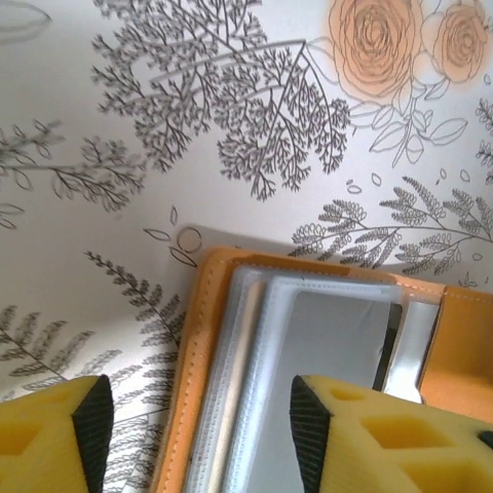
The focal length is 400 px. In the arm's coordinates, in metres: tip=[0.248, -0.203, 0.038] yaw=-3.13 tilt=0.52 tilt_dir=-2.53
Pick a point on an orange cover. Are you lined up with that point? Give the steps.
Orange cover: at (471, 379)
Where the gripper would land: (165, 353)
Gap right in the picture: about 0.115 m
Gap up in the picture: about -0.026 m
Picture right, in the arm's axes = (cos(yaw), sin(yaw)) = (cos(-3.13), sin(-3.13)) = (-1.000, -0.012)
Picture up, in the arm's axes = (-sin(yaw), cos(yaw)) = (0.012, -1.000)
Move = gap right * picture right + gap up * picture up = 0.115 * (-1.000, -0.012) + (-0.026) * (0.012, -1.000) = (-0.115, 0.025) m
Target = tip + move = (0.248, -0.203) + (-0.115, 0.025) = (0.133, -0.178) m
Distance to move = sqrt((-0.115)^2 + 0.025^2) = 0.118 m
Lined up (within 0.02 m)? 0.118 >= 0.02, so no
